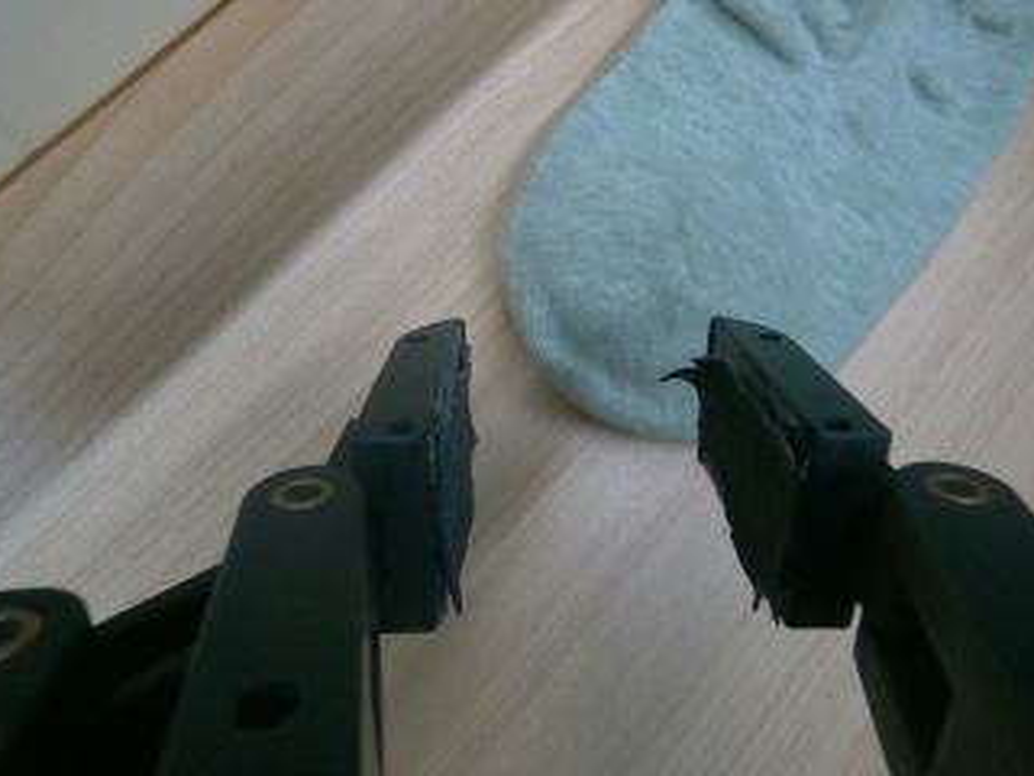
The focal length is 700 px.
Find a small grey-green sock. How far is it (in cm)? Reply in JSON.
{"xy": [760, 169], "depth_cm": 14.9}
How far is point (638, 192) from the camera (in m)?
0.144
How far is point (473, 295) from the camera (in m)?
0.140
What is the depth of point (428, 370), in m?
0.094
